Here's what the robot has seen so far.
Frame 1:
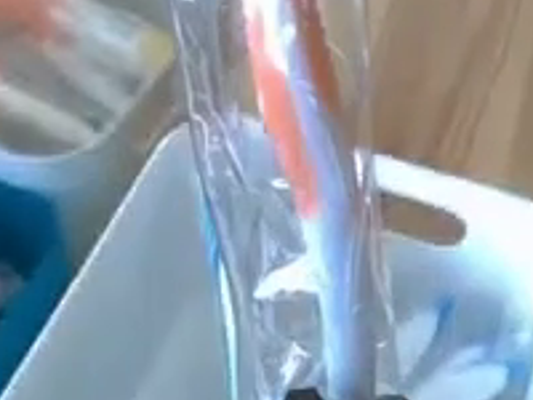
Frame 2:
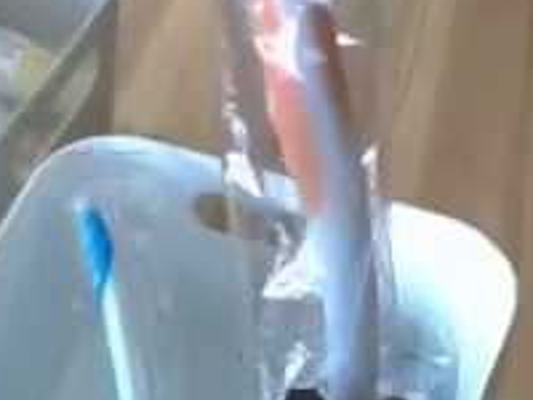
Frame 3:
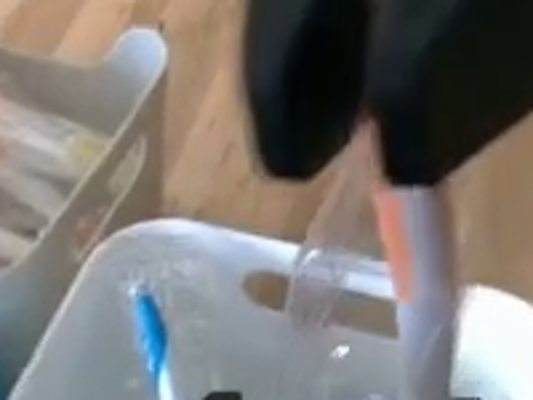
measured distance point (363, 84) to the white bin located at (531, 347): 184 mm
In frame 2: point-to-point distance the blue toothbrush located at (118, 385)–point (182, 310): 40 mm
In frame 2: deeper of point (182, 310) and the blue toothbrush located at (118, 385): point (182, 310)
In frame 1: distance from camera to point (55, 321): 230 mm
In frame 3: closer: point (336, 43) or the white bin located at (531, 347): point (336, 43)
